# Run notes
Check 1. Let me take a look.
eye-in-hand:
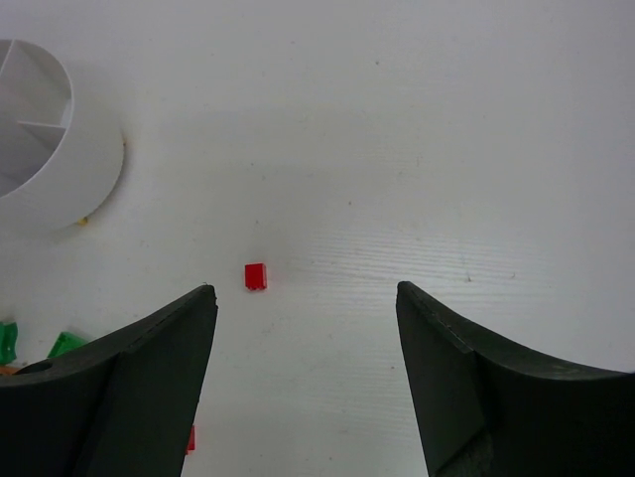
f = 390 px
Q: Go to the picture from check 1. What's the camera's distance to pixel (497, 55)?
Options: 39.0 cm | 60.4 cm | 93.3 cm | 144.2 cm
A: 39.0 cm
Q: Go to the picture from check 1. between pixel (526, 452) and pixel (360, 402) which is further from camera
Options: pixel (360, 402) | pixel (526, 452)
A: pixel (360, 402)
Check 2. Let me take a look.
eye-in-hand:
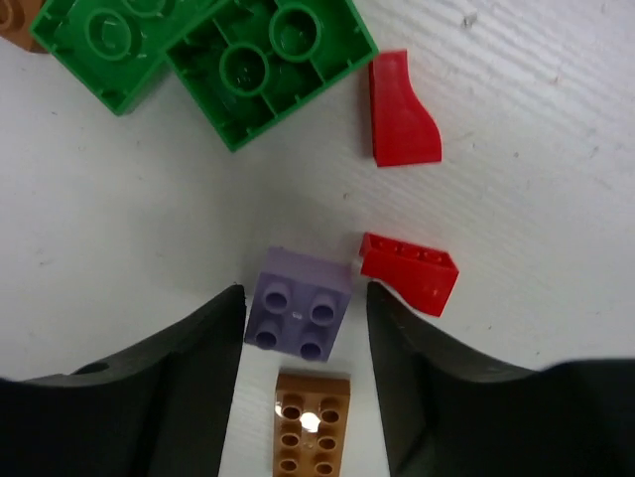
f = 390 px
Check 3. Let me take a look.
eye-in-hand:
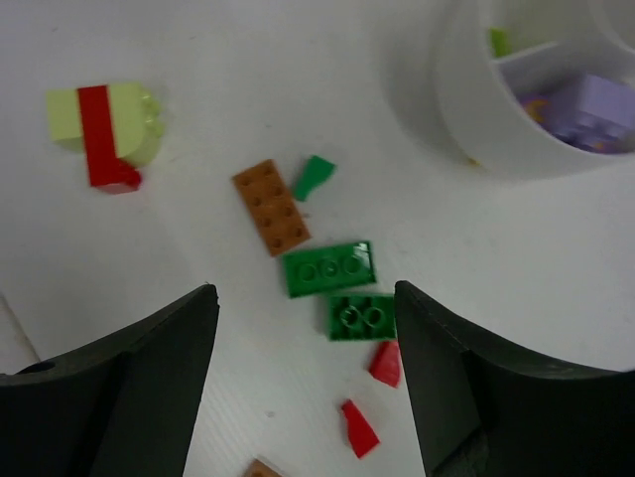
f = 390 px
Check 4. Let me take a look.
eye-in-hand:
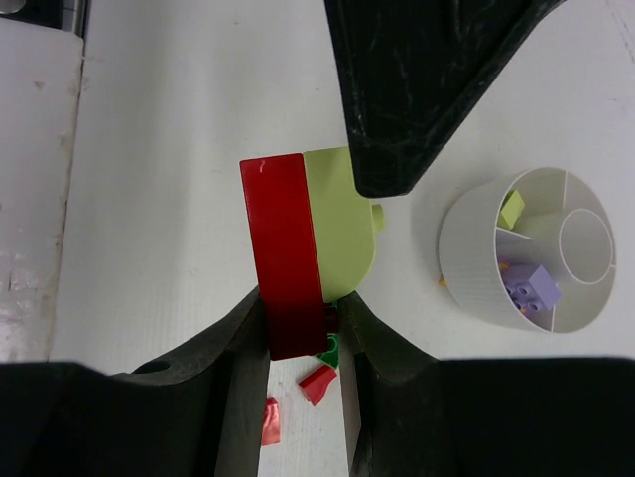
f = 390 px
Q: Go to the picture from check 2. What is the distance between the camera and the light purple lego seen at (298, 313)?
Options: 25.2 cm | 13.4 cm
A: 13.4 cm
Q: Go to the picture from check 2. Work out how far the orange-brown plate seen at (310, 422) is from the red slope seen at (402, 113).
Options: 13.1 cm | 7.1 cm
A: 13.1 cm
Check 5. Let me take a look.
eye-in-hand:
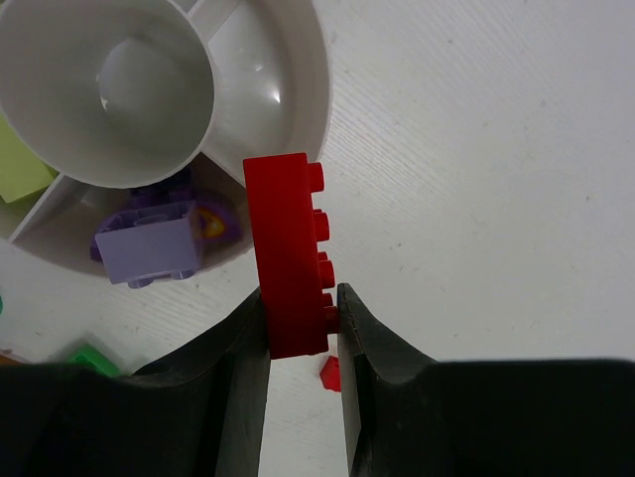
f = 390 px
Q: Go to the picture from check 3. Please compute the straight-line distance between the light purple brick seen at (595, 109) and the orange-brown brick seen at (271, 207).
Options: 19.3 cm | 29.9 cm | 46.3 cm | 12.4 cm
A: 19.3 cm
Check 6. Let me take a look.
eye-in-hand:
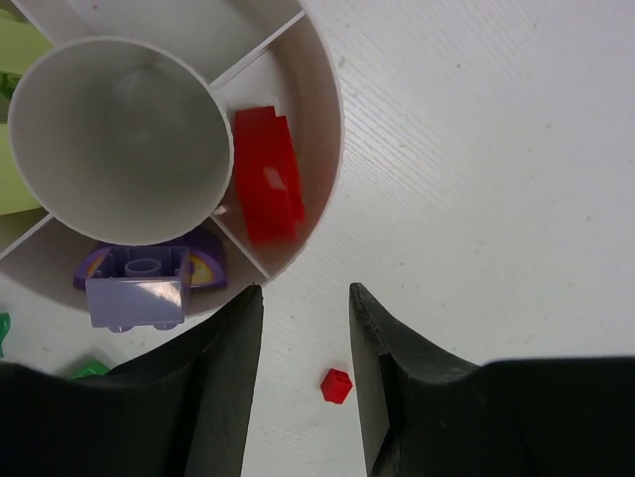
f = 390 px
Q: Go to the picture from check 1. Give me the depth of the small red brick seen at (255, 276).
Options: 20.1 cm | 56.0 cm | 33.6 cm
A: 33.6 cm
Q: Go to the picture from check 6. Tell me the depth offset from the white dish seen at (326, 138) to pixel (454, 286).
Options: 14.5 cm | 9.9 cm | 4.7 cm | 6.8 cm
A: 14.5 cm
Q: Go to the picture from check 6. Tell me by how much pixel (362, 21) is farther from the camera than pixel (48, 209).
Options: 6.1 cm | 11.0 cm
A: 11.0 cm
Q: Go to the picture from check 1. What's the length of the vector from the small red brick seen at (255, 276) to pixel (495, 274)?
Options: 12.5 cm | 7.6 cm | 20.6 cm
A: 20.6 cm
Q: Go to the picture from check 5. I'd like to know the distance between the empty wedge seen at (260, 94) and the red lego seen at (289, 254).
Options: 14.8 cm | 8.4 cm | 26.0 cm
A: 14.8 cm
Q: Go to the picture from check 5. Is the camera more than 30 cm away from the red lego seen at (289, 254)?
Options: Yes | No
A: No
